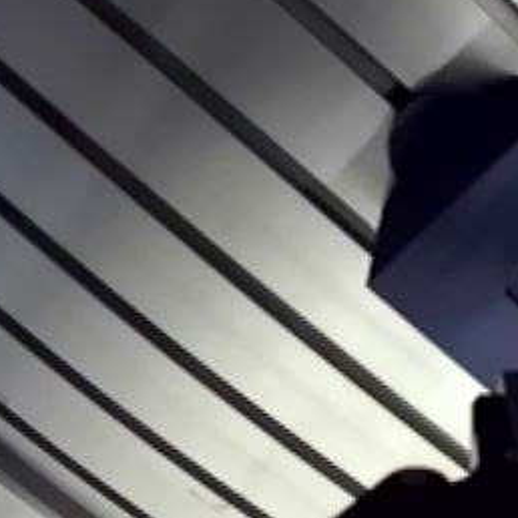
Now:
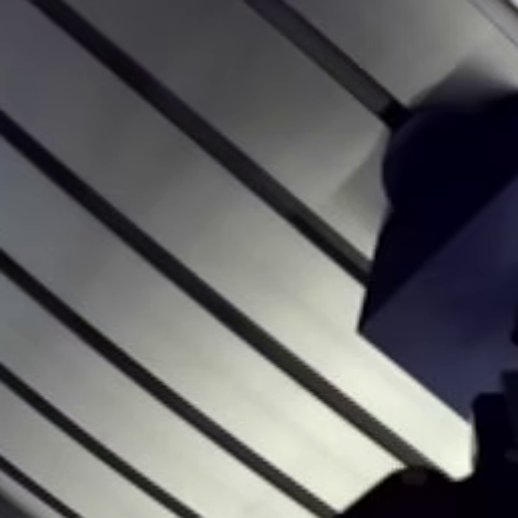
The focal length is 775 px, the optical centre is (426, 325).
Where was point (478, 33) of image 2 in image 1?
[476, 24]
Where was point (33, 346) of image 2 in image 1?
[55, 311]
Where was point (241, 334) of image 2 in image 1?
[256, 299]
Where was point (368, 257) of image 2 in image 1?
[374, 227]
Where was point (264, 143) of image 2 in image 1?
[277, 119]
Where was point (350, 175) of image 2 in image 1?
[357, 152]
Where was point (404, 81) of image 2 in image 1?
[408, 66]
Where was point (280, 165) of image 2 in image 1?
[292, 140]
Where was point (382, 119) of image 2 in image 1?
[388, 100]
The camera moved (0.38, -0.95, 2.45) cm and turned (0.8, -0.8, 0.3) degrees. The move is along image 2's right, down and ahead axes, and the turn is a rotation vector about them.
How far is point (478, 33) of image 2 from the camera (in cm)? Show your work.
In image 1: (476, 24)
Lens distortion: too large to triangulate
Depth by eye ≈ 23.8 cm
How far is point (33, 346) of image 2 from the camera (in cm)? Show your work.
In image 1: (55, 311)
Lens distortion: too large to triangulate
Depth by eye ≈ 29.9 cm
